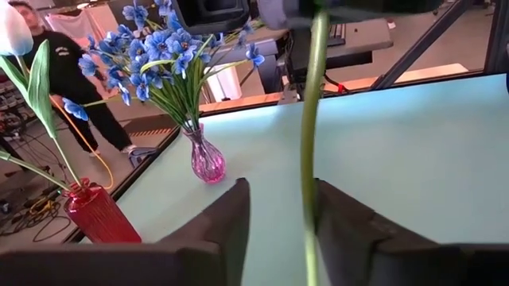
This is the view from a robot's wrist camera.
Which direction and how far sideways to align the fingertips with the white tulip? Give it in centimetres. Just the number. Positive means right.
-24.8
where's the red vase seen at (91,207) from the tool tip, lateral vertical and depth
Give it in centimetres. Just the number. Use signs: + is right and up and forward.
[-22.8, -13.5, 18.9]
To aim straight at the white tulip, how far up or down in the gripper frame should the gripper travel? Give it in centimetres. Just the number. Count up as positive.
6.6
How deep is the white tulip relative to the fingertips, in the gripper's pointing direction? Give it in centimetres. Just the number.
17.5
